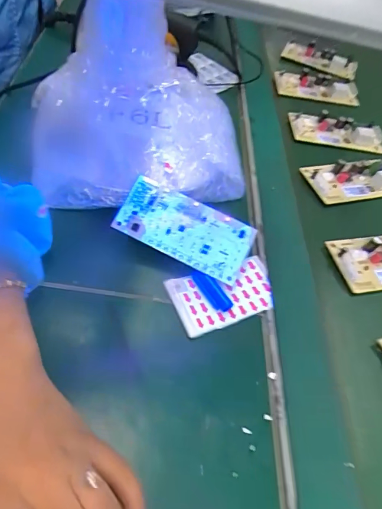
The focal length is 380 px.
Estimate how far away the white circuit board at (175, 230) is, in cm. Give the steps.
Endpoints: (124, 201), (245, 259)
True size: about 11.6 cm
Apparent size = sqrt((245 - 124)^2 + (259 - 201)^2) = 134 px
Distance = focal length * true size / apparent size = 380 * 11.6 / 134 = 32.9 cm
